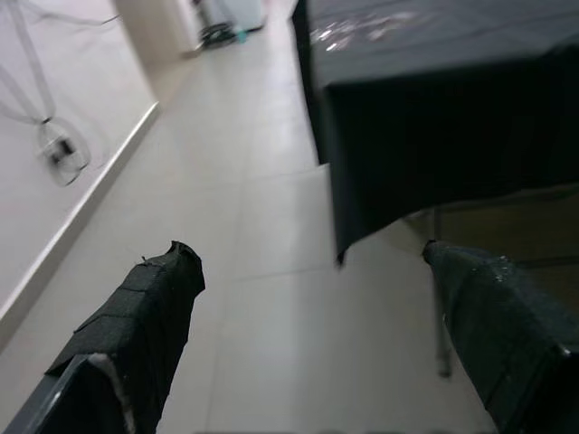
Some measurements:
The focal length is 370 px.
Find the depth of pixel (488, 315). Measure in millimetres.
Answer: Roughly 77 millimetres from the viewpoint.
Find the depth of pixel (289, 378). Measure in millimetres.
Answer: Roughly 858 millimetres from the viewpoint.
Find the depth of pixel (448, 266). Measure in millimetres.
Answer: Roughly 93 millimetres from the viewpoint.
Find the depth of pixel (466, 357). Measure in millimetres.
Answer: Roughly 85 millimetres from the viewpoint.
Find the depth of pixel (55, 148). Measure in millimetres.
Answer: Roughly 1406 millimetres from the viewpoint.
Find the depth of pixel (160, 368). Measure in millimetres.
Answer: Roughly 77 millimetres from the viewpoint.
